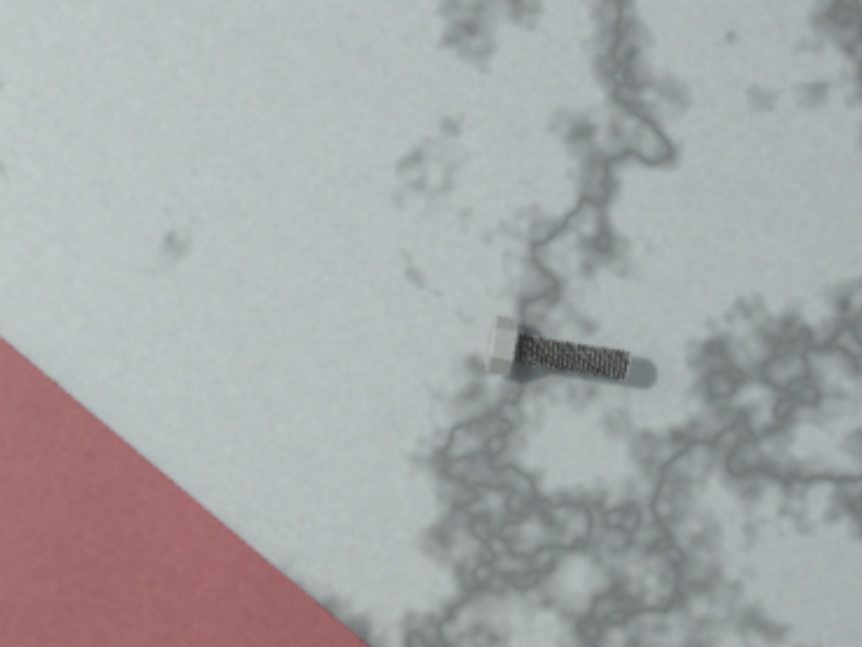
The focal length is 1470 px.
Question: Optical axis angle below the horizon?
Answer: 85°

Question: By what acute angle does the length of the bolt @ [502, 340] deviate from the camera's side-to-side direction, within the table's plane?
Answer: 9°

